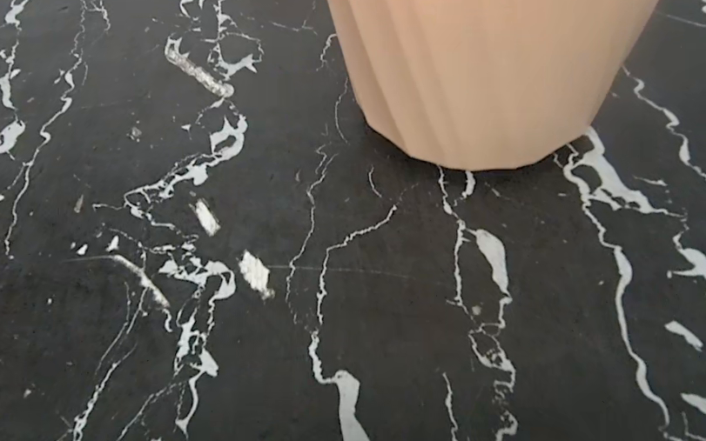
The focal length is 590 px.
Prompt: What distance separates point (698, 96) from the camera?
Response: 10.0 inches.

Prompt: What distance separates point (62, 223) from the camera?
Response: 9.4 inches.

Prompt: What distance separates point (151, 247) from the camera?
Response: 8.9 inches.

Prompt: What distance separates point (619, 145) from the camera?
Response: 9.4 inches.

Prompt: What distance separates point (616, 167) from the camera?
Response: 9.1 inches.

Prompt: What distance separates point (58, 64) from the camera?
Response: 12.2 inches.

